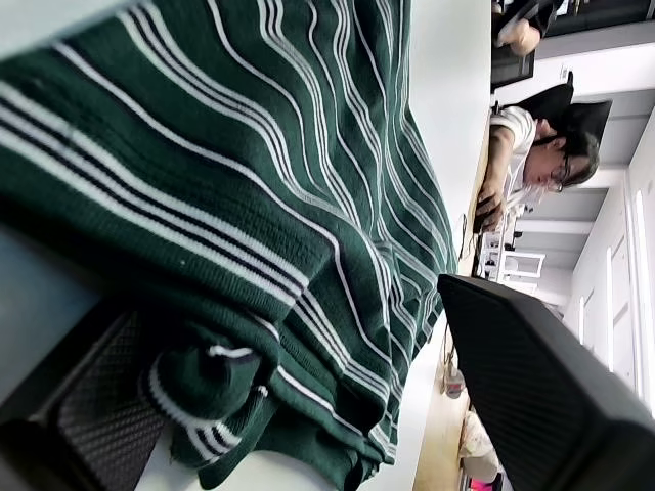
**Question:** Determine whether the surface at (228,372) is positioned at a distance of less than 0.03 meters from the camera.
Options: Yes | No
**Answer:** No

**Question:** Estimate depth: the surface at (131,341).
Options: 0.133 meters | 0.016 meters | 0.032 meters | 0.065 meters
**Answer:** 0.065 meters

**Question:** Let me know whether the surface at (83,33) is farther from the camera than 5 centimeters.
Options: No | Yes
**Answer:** Yes

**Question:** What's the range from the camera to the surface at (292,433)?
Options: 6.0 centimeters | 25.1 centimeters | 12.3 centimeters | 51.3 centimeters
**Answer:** 12.3 centimeters

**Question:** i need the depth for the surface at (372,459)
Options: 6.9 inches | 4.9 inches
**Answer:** 6.9 inches

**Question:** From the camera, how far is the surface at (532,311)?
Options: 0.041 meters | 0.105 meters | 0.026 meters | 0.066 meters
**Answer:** 0.066 meters

